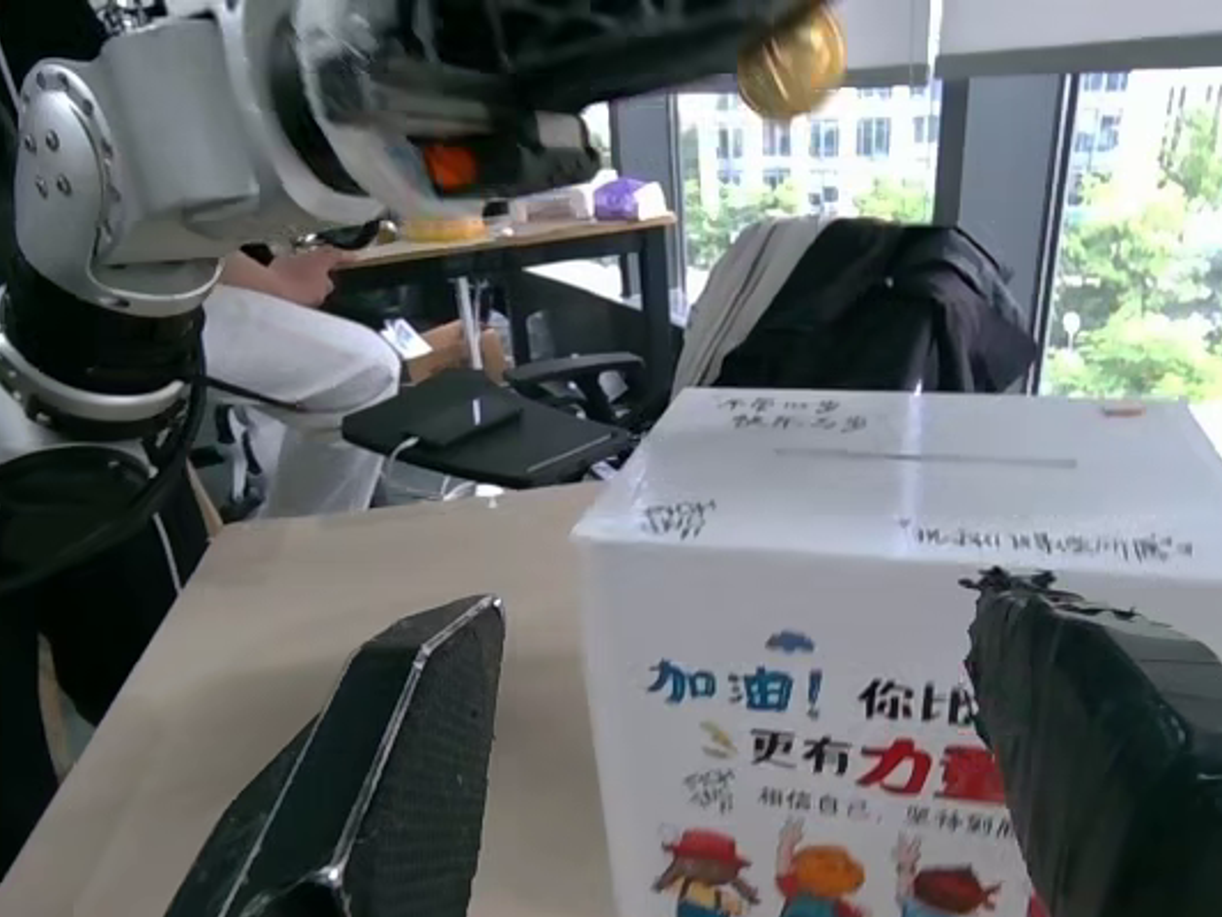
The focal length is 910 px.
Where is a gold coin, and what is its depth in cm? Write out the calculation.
Location: (791, 56)
Edges: (744, 102), (844, 40)
Size in the image = sqrt((844 - 744)**2 + (102 - 40)**2) = 118 px
Actual size ~ 2.4 cm
Depth = focal length * actual size / size in the image = 910 * 2.4 / 118 = 18.5 cm
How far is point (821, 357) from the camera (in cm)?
94.1
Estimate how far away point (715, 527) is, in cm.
22.6
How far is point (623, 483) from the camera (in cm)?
25.6
